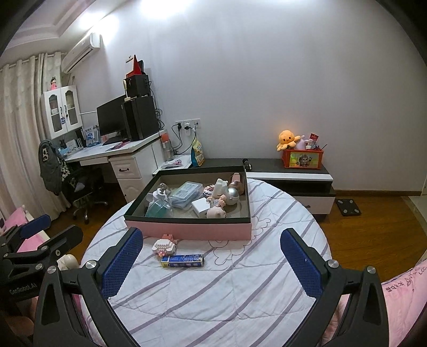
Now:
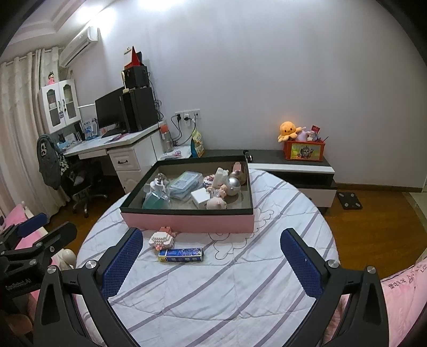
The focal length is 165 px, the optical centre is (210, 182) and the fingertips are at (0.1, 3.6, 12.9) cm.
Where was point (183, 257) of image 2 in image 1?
[185, 262]
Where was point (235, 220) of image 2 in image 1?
[233, 228]
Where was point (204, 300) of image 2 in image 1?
[204, 302]
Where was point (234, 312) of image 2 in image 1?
[233, 313]
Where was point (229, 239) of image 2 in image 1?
[227, 246]
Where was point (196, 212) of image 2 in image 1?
[196, 220]
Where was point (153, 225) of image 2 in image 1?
[155, 233]
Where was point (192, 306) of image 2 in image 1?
[192, 308]
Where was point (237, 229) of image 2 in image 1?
[236, 237]
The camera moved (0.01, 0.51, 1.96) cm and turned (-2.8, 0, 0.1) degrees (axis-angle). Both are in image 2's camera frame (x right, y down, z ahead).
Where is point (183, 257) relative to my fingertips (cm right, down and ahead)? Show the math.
Same point in image 1: (185, 262)
Lens distortion: small
Without the rotation = (185, 262) rotated by (2.8, 0, -0.1) degrees = (186, 252)
Parallax in y = 252 - 257 = -5 px, too small to triangulate
Depth by eye ≈ 25.8 cm
Right of the camera ≈ -4.6 cm
Down from the camera ≈ 12.7 cm
Offset = (right, down, depth) - fingertips = (-4.6, 12.7, 25.8) - (0.1, 3.6, 12.9) = (-4.7, 9.1, 12.9) cm
Between the fingers? no
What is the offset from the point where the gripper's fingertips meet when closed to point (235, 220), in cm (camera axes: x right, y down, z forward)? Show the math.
Same point in image 1: (233, 228)
Lens distortion: small
Without the rotation = (233, 228) rotated by (2.8, 0, -0.1) degrees = (233, 219)
Parallax in x = 233 - 235 = -2 px, too small to triangulate
Depth by eye ≈ 28.5 cm
Right of the camera = (x - centre x) * depth / focal length = (235 - 210) * 28.5 / 165 = 4.3 cm
Down from the camera = (y - centre y) * depth / focal length = (220 - 182) * 28.5 / 165 = 6.6 cm
Offset = (right, down, depth) - fingertips = (4.3, 6.6, 28.5) - (0.1, 3.6, 12.9) = (4.2, 3.0, 15.6) cm
Between the fingers? no
